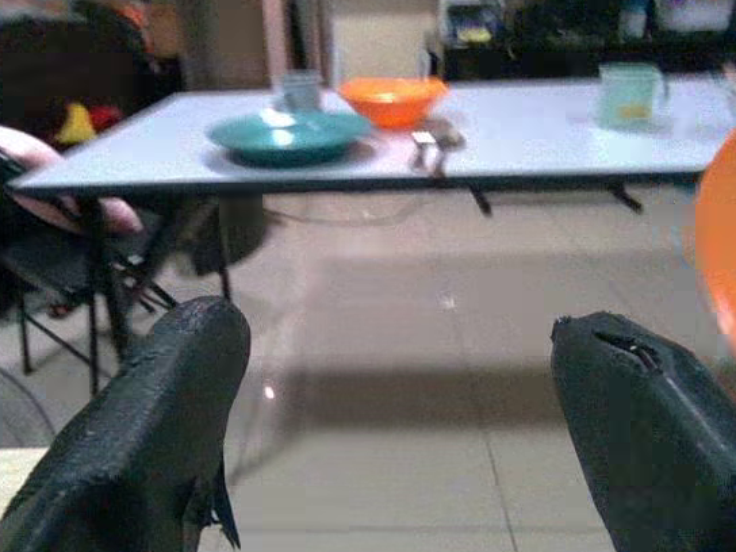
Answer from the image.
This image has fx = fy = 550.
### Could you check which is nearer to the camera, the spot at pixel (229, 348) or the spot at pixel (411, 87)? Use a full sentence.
Depth-wise, of the spot at pixel (229, 348) and the spot at pixel (411, 87), the nearer is the spot at pixel (229, 348).

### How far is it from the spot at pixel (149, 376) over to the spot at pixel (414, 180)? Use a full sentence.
As the crow flies, the spot at pixel (149, 376) to the spot at pixel (414, 180) is 24.9in.

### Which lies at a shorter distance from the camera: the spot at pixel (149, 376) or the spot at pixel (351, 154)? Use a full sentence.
Of the spot at pixel (149, 376) and the spot at pixel (351, 154), the one in front from the camera's view is the spot at pixel (149, 376).

